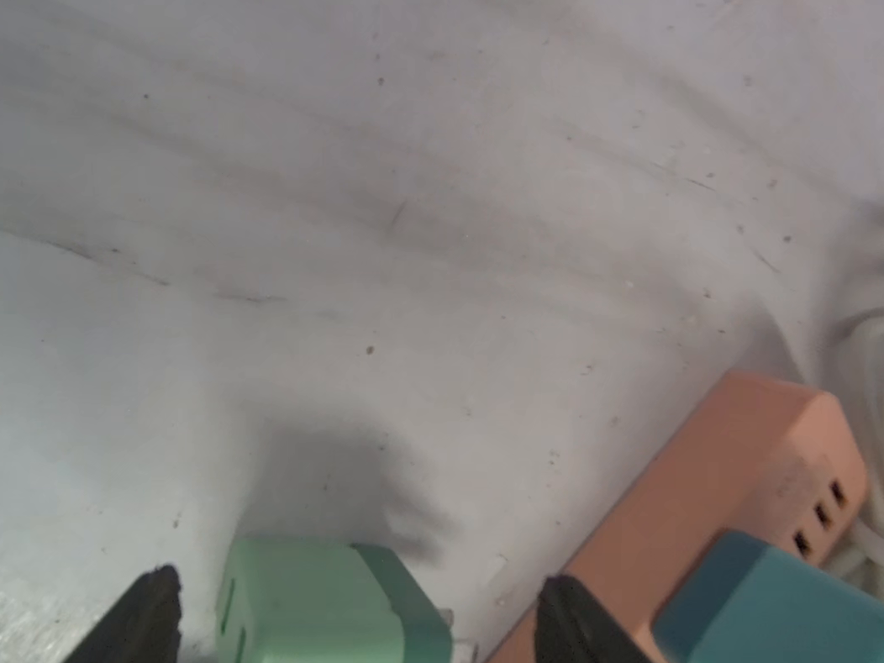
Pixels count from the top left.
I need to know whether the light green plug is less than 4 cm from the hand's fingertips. Yes.
